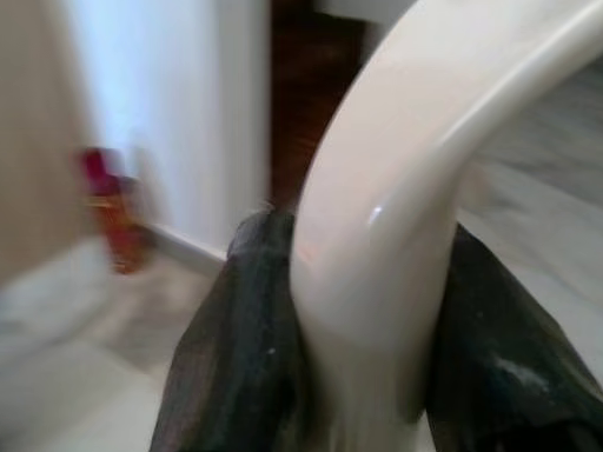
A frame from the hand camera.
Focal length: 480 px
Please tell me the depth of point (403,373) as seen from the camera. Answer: 0.065 meters from the camera.
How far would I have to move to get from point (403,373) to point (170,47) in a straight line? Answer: Close to 0.913 meters.
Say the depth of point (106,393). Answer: About 0.862 meters from the camera.
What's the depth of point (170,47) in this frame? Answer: Somewhere near 0.871 meters.
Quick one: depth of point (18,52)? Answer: Around 0.937 meters.
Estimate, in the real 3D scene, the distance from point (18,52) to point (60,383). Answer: I get 0.649 meters.
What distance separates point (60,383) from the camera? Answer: Looks like 0.876 meters.
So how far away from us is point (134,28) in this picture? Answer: Approximately 0.894 meters.
